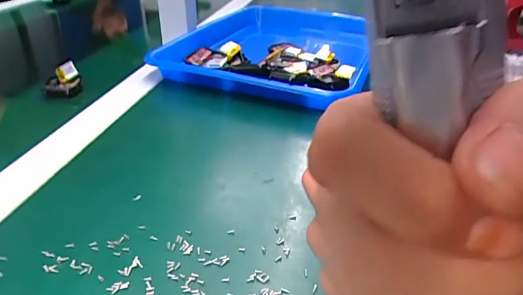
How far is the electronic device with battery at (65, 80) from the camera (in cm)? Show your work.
Edges: (43, 87), (82, 87)
Actual span ≈ 4.4 cm
Span in pixels = 82 - 43 = 39 px
Focal length ≈ 390 px
Depth = focal length · actual span / span in pixels = 390 · 4.4 / 39 = 44.0 cm
